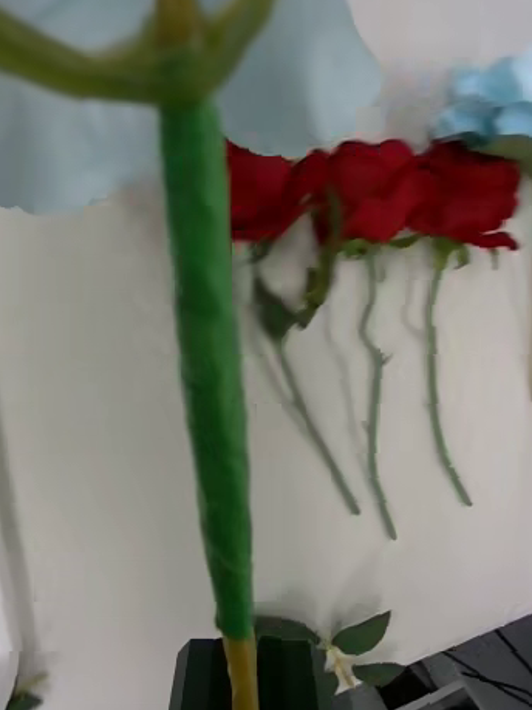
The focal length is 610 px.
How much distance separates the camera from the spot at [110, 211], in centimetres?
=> 35.4cm
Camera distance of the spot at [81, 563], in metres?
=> 0.389m
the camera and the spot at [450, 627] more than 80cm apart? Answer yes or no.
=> no
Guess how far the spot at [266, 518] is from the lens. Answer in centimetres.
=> 44.4cm
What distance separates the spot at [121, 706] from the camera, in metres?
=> 0.423m
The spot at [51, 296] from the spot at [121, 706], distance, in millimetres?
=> 293mm
